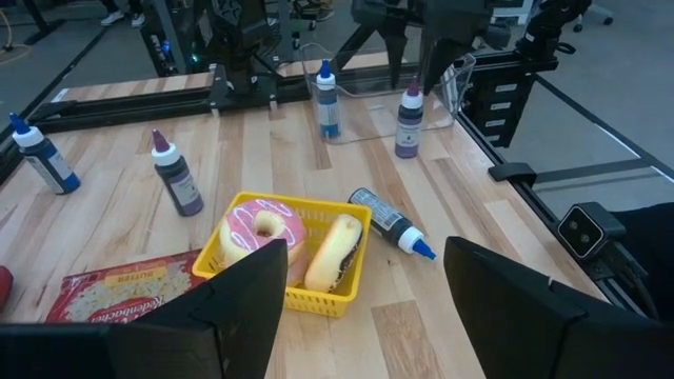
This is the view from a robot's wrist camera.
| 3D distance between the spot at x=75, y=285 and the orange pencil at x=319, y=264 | orange pencil not visible |
| yellow basket (x, y) | x=303, y=300 |
| pixel of the pink-iced donut | x=263, y=228 |
| can see the long bun | YES |
